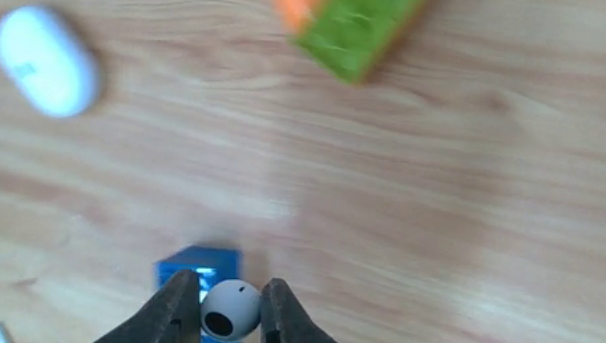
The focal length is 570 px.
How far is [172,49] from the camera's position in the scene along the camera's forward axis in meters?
0.309

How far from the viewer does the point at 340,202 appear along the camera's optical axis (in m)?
0.294

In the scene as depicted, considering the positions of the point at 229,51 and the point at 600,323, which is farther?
the point at 229,51

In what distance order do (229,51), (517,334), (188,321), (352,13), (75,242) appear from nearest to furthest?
(188,321) < (352,13) < (517,334) < (229,51) < (75,242)

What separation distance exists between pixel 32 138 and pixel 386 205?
21.4cm

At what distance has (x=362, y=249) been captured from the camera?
293mm

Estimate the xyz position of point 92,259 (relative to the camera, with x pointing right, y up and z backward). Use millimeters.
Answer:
(-128, -53, -333)

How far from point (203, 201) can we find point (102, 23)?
0.378ft

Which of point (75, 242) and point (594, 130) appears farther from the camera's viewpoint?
point (75, 242)

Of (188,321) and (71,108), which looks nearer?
(188,321)

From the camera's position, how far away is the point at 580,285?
270mm

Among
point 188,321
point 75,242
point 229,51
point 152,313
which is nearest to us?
point 152,313

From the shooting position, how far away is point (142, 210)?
0.322 m

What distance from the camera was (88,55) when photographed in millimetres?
310

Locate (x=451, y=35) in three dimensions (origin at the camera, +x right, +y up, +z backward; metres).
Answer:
(0.067, 0.062, -0.275)

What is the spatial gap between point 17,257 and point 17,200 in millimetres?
37

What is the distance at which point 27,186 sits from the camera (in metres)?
0.340

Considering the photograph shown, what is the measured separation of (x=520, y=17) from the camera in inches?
10.55

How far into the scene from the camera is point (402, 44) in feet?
0.922

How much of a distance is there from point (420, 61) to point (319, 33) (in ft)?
0.172

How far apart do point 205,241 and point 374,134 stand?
0.109 m

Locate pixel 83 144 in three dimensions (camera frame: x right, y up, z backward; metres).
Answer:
(-0.130, 0.016, -0.328)

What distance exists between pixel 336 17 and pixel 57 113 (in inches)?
6.44
